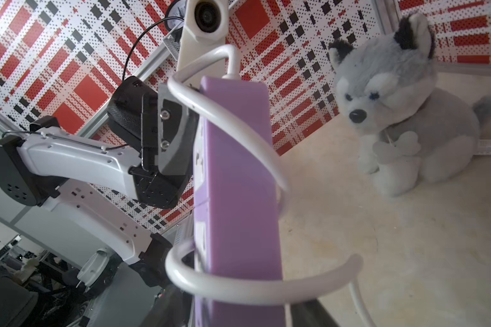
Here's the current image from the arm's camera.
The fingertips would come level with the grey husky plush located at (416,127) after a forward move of 22.5cm.
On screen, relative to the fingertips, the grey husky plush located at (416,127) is higher.
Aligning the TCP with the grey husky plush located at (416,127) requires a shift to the right.
